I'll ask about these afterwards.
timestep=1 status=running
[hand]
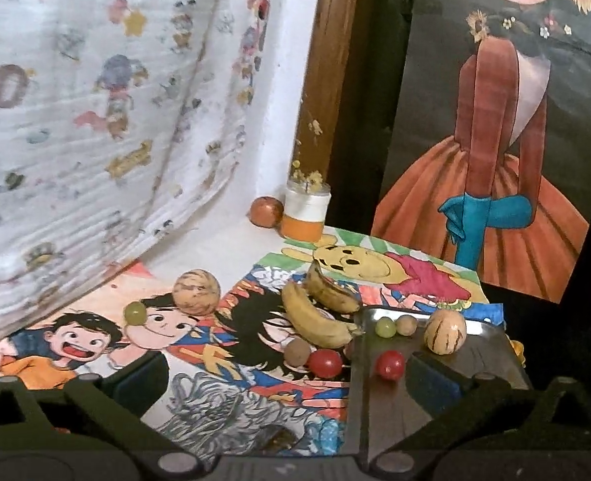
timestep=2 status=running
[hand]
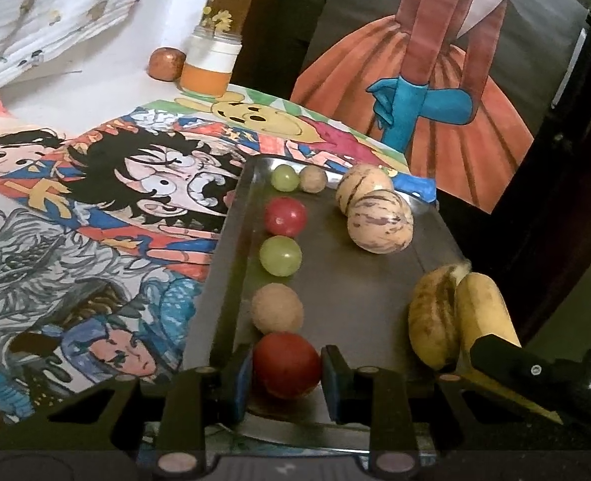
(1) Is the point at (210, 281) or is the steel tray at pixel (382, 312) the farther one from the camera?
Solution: the steel tray at pixel (382, 312)
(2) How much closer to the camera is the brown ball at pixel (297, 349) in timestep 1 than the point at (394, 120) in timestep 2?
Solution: 0.485 metres
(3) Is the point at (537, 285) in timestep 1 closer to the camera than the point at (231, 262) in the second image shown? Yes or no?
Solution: no
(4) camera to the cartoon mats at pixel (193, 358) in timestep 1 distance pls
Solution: 0.320 metres
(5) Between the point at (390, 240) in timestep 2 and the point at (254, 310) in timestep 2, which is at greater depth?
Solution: the point at (390, 240) in timestep 2
